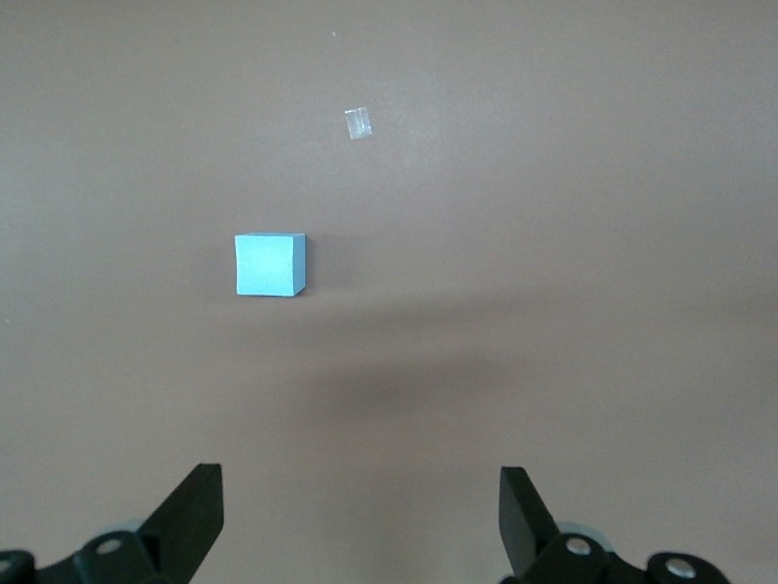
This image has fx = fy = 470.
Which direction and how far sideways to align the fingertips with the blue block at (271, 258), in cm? Probably 11.3 centimeters to the left.
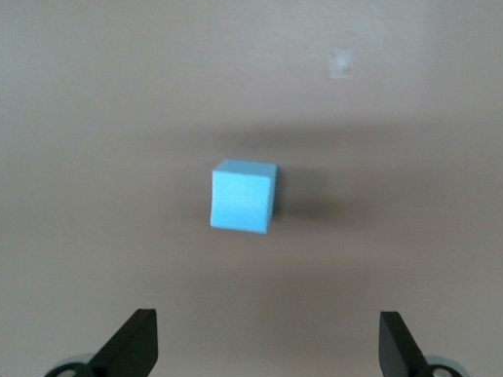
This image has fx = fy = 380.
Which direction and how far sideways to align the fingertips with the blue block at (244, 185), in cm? Probably 4.1 centimeters to the left.
